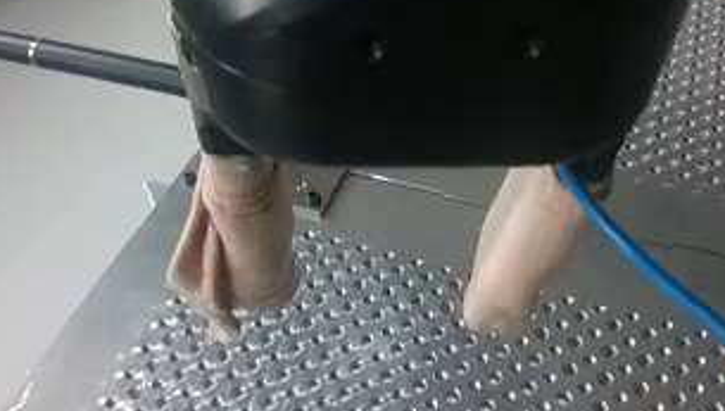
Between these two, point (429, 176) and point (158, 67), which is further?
point (158, 67)

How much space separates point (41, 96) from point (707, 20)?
154.8cm

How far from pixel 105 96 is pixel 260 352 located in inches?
57.66

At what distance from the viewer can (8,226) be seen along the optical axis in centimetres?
145.1

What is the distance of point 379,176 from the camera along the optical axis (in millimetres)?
549

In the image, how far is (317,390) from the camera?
0.425 meters

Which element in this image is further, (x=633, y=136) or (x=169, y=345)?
(x=633, y=136)

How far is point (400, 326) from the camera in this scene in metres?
0.455

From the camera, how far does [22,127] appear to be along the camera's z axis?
1.679 metres

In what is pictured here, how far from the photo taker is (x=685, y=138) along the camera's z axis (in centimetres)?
56.2

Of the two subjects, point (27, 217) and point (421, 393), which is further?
point (27, 217)

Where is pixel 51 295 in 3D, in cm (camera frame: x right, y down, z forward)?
(-57.9, 16.8, 133.1)

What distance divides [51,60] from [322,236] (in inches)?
15.52

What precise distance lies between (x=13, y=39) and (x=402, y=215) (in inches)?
18.76

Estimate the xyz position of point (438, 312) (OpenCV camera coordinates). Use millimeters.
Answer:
(49, 69, 461)

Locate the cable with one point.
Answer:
(692,302)

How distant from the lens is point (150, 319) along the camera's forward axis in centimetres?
46.4

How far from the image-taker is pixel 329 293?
0.477m
